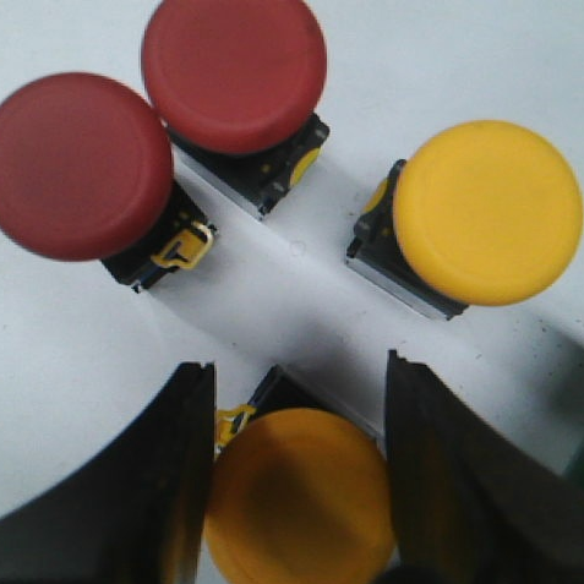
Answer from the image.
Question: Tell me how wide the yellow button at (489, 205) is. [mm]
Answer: 38

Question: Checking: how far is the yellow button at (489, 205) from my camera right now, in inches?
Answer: 4.8

